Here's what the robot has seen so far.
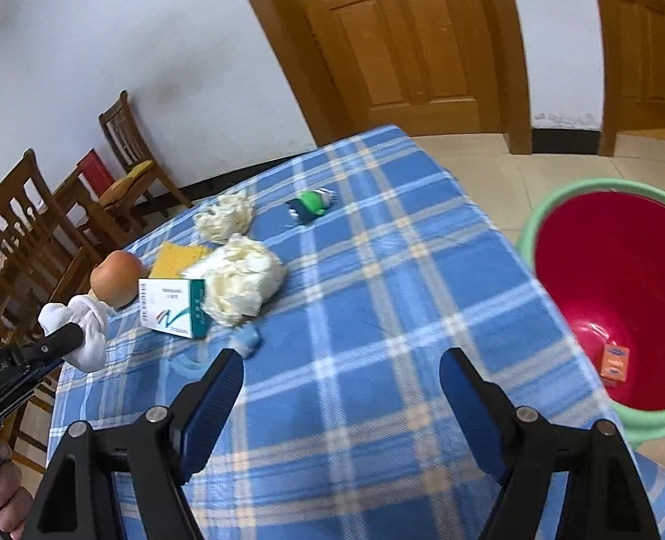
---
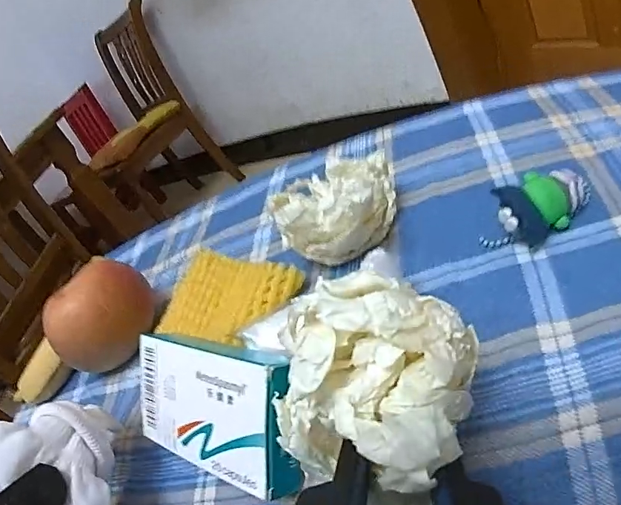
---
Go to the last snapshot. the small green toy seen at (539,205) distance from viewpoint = 17.6 cm.
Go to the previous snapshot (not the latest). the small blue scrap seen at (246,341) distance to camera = 21.1 cm.
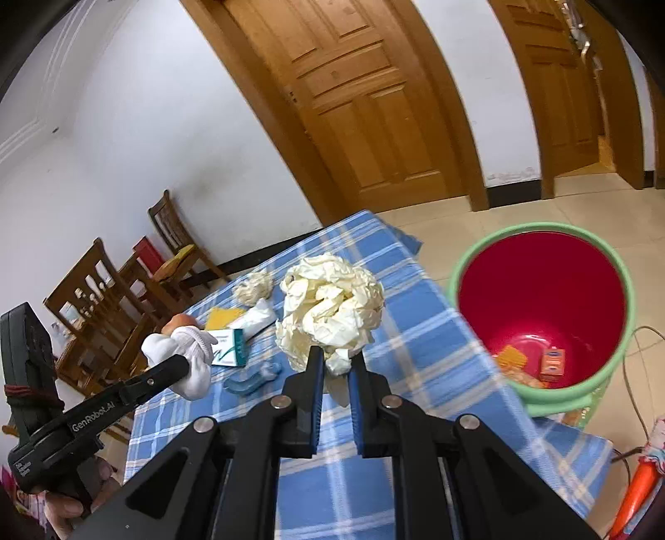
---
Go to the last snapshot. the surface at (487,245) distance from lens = 29.6 cm.
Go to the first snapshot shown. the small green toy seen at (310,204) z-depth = 29.1 cm.
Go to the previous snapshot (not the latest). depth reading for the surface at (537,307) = 15.7 cm.
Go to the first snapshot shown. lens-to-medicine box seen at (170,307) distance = 24.2 cm.
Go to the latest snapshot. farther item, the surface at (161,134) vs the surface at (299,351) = The surface at (161,134).
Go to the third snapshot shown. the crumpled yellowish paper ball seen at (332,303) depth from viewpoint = 11.0 cm.
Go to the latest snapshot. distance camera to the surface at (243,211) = 157.9 cm.
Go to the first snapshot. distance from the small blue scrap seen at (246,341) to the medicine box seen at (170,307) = 8.8 cm.
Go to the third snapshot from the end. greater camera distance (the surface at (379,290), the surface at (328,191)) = The surface at (328,191).
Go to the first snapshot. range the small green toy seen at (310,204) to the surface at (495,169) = 110.2 cm.
